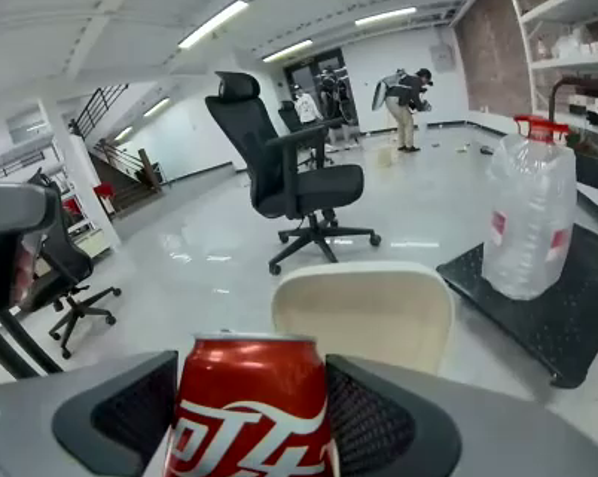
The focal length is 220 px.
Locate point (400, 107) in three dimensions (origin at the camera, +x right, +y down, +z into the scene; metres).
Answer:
(1.489, -1.827, 2.904)

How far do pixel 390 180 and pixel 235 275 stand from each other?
180.5 cm

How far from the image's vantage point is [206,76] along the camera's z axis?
162.07 inches

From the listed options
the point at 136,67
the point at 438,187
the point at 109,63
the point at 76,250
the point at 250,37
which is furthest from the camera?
the point at 250,37

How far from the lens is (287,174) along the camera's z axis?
0.874 m

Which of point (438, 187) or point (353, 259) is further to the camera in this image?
point (438, 187)

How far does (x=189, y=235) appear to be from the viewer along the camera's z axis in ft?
7.267

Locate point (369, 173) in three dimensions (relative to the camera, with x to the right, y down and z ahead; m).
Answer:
(0.849, -0.772, 2.643)

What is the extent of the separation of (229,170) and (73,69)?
12.618 ft

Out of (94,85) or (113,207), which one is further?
(113,207)

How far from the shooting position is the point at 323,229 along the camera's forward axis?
1322 millimetres

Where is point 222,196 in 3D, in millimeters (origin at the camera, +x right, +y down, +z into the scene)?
(-1235, -695, 3488)

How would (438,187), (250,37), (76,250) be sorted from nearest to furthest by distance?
(76,250)
(438,187)
(250,37)

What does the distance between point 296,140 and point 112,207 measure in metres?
5.465

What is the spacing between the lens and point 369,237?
1.385 meters

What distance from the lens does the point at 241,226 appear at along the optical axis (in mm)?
2086

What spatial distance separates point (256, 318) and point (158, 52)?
4597mm

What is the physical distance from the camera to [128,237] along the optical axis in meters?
2.868

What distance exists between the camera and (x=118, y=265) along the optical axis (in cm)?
196.5

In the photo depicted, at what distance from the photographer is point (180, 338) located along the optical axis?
0.950 metres

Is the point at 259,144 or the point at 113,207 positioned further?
the point at 113,207

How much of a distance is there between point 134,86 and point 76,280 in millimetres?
5056

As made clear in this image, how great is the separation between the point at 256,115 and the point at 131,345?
1448mm
